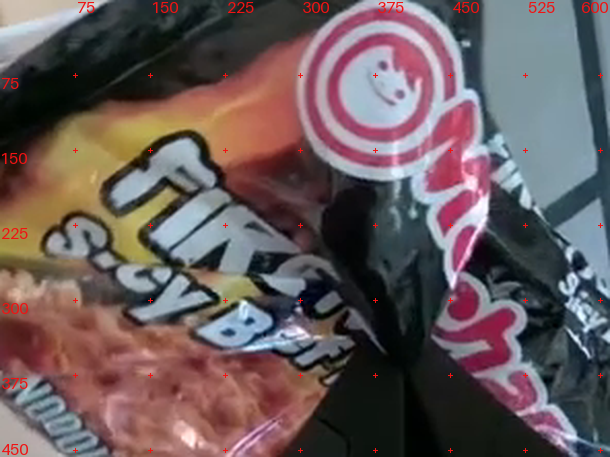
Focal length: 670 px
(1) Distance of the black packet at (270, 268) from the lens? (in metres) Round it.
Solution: 0.10
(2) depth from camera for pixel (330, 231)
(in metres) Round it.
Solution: 0.09
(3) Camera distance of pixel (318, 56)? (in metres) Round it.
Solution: 0.09
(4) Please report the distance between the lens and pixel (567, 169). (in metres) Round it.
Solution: 1.64
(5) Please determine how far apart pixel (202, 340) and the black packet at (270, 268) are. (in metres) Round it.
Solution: 0.02
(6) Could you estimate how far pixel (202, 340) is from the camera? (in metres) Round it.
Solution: 0.10
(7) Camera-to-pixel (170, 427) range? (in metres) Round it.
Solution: 0.11
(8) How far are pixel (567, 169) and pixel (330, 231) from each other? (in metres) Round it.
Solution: 1.69
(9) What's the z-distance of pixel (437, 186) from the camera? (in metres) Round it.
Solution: 0.09
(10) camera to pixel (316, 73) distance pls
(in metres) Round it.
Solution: 0.09
